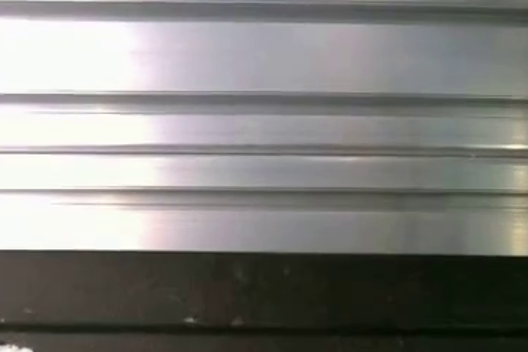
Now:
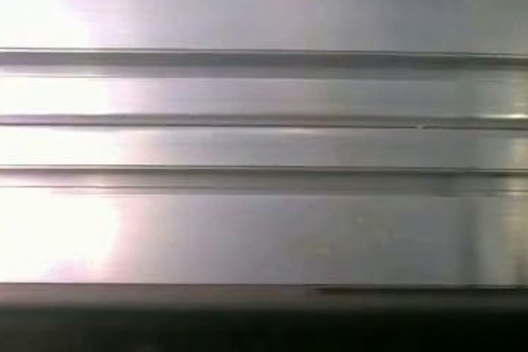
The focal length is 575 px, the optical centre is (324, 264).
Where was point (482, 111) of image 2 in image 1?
[509, 144]
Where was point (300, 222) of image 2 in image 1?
[359, 239]
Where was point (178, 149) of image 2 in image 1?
[255, 179]
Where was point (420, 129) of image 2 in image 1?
[457, 159]
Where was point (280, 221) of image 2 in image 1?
[342, 238]
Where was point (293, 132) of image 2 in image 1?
[352, 163]
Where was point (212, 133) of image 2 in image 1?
[284, 165]
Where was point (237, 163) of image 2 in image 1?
[305, 190]
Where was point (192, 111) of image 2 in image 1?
[267, 148]
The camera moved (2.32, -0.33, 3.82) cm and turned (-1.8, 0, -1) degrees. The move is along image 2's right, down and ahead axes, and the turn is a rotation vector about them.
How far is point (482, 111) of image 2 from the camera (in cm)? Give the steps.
In image 1: (509, 144)
Lens distortion: small
With the camera's turn undone = (509, 144) rotated by (1.8, 0, 1) degrees = (513, 128)
Shift in x = 513 - 482 = 31 px
Pixels from centre = 513 - 324 = 189 px
Depth = (focal length * move right - pixels from centre * move ahead) / shift = (575 * 2.32 - 189 * 3.82) / 31 = (1334 - 721.98) / 31 = 612.02 / 31 = 19.7 cm
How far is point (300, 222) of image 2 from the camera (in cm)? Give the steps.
In image 1: (359, 239)
Lens distortion: small
With the camera's turn undone = (359, 239) rotated by (1.8, 0, 1) degrees = (360, 221)
Shift in x = 360 - 300 = 60 px
Pixels from centre = 360 - 324 = 36 px
Depth = (focal length * move right - pixels from centre * move ahead) / shift = (575 * 2.32 - 36 * 3.82) / 60 = (1334 - 137.52) / 60 = 1196.48 / 60 = 19.9 cm
